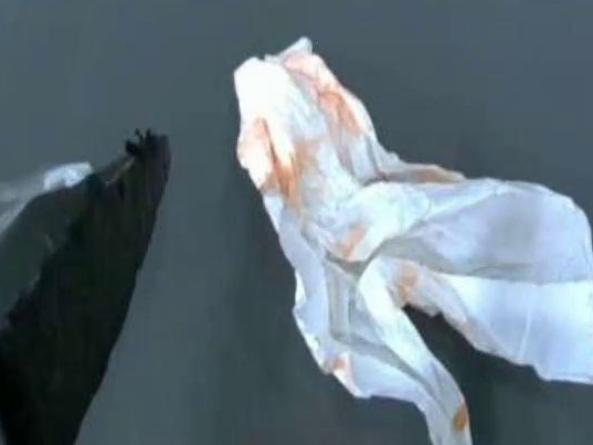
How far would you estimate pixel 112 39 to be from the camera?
7.52 inches

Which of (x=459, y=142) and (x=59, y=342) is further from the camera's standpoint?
(x=459, y=142)

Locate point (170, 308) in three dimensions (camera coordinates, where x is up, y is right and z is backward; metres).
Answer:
(-0.017, -0.034, -0.154)

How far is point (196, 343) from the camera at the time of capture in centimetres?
15.1

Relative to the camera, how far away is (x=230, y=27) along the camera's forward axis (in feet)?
0.639

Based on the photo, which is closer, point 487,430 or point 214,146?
point 487,430

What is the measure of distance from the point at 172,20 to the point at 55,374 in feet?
0.426

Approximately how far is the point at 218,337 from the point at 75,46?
96 mm

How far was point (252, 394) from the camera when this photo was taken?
0.146 metres

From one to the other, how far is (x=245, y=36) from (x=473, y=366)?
0.114m

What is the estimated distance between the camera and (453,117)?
18.2 cm

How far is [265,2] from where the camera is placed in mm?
200

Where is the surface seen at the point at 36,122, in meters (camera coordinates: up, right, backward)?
(0.024, -0.081, -0.177)

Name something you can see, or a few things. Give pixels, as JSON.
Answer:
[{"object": "crumpled tissue", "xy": [402, 276]}]

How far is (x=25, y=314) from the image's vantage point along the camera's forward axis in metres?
0.081

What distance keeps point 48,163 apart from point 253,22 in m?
0.077

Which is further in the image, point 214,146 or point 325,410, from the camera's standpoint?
point 214,146

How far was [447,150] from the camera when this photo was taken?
177mm
